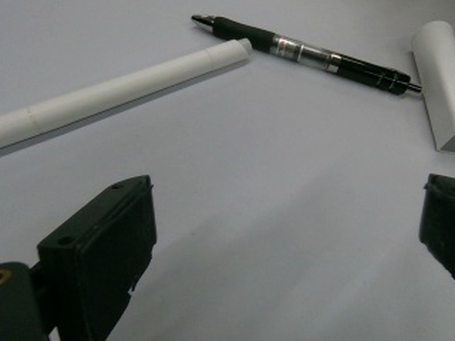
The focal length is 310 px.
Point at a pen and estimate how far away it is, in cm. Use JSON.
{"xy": [304, 54], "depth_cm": 18.6}
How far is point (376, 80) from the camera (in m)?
0.183
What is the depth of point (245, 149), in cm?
15.4
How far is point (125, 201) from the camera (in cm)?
7.5
